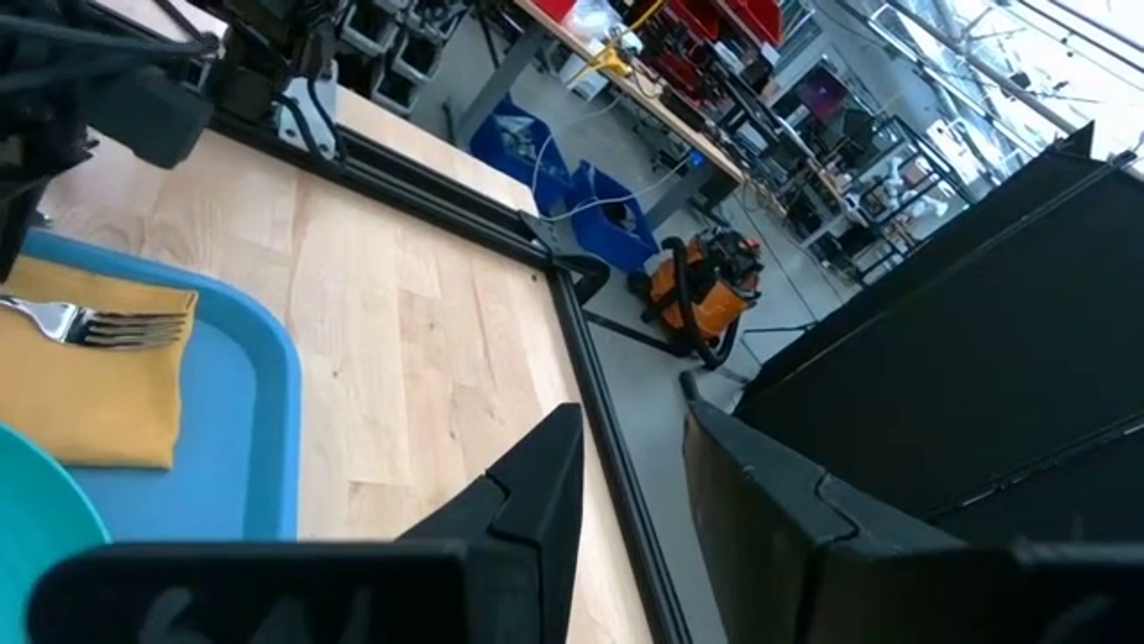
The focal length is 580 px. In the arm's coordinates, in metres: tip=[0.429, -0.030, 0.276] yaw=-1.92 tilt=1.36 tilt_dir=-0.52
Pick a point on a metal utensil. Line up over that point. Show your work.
Metal utensil: pixel (74, 324)
Where the gripper would land: below the image
Error right in the image ≈ -0.159 m
Error up in the image ≈ 0.175 m
Image right, in the arm's axes = (cos(yaw), sin(yaw)) = (cos(-1.92), sin(-1.92)) = (-0.342, -0.940)
Image up, in the arm's axes = (-sin(yaw), cos(yaw)) = (0.940, -0.342)
Move = error right * image right + error up * image up = -0.159 * (-0.342, -0.940) + 0.175 * (0.940, -0.342) = (0.219, 0.090) m
Goal = tip + move = (0.429, -0.030) + (0.219, 0.090) = (0.648, 0.060) m
Length of the move = sqrt(0.219^2 + 0.090^2) = 0.237 m
Already lined up (within 0.02 m)? 0.237 >= 0.02, so no
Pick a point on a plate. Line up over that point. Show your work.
Plate: pixel (49, 519)
Where the gripper would land: below the image
Error right in the image ≈ -0.102 m
Error up in the image ≈ 0.070 m
Image right, in the arm's axes = (cos(yaw), sin(yaw)) = (cos(-1.92), sin(-1.92)) = (-0.342, -0.940)
Image up, in the arm's axes = (-sin(yaw), cos(yaw)) = (0.940, -0.342)
Move = error right * image right + error up * image up = -0.102 * (-0.342, -0.940) + 0.070 * (0.940, -0.342) = (0.101, 0.072) m
Goal = tip + move = (0.429, -0.030) + (0.101, 0.072) = (0.530, 0.042) m
Length of the move = sqrt(0.101^2 + 0.072^2) = 0.124 m
Already lined up (within 0.02 m)? 0.124 >= 0.02, so no
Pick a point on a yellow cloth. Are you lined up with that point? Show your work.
Yellow cloth: pixel (90, 399)
Where the gripper would land: below the image
Error right in the image ≈ -0.128 m
Error up in the image ≈ 0.140 m
Image right, in the arm's axes = (cos(yaw), sin(yaw)) = (cos(-1.92), sin(-1.92)) = (-0.342, -0.940)
Image up, in the arm's axes = (-sin(yaw), cos(yaw)) = (0.940, -0.342)
Move = error right * image right + error up * image up = -0.128 * (-0.342, -0.940) + 0.140 * (0.940, -0.342) = (0.175, 0.072) m
Goal = tip + move = (0.429, -0.030) + (0.175, 0.072) = (0.604, 0.042) m
Length of the move = sqrt(0.175^2 + 0.072^2) = 0.189 m
Lined up (within 0.02 m)? 0.189 >= 0.02, so no
